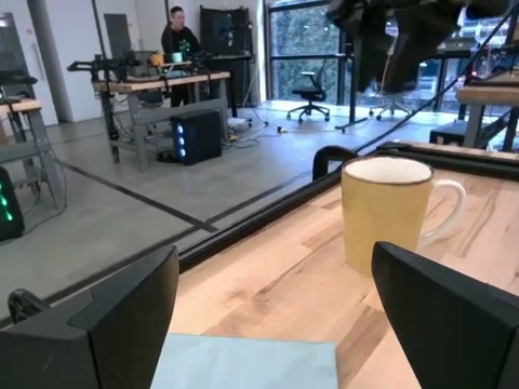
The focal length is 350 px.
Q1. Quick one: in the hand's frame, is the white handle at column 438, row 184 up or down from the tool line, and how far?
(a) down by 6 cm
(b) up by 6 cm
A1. a

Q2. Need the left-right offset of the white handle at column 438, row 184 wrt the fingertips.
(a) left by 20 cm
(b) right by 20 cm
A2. b

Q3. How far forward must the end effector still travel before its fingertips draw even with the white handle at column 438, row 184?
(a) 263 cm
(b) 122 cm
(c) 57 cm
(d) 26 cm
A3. d

